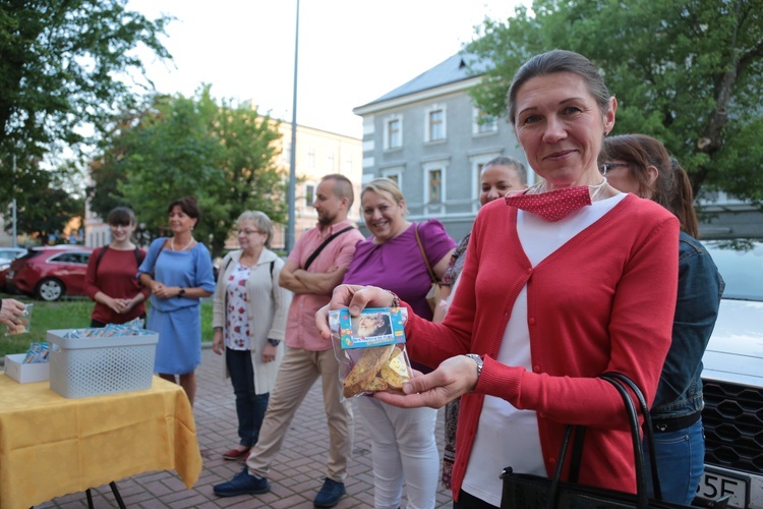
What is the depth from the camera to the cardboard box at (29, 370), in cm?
305.9
